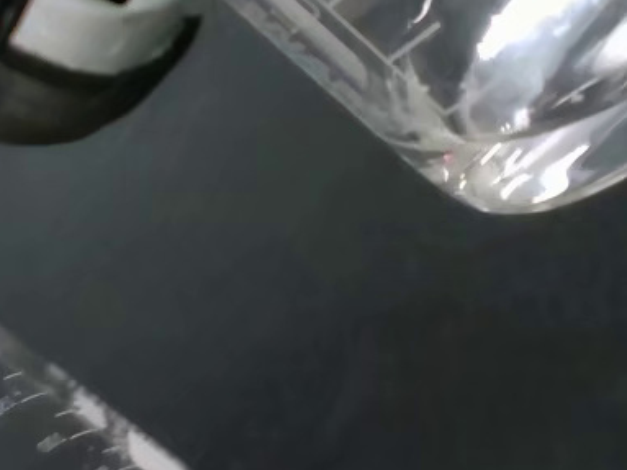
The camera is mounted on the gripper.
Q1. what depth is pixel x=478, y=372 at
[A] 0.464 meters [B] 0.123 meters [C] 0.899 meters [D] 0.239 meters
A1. D

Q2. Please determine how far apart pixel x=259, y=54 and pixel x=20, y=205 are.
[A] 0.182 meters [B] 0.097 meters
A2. A

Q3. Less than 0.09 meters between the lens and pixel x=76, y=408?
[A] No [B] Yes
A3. A

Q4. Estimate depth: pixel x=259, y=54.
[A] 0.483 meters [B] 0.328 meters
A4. A

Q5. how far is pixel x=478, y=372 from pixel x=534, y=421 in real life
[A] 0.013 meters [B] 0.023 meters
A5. B

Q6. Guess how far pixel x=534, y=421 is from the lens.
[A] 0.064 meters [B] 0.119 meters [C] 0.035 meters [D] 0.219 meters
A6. D

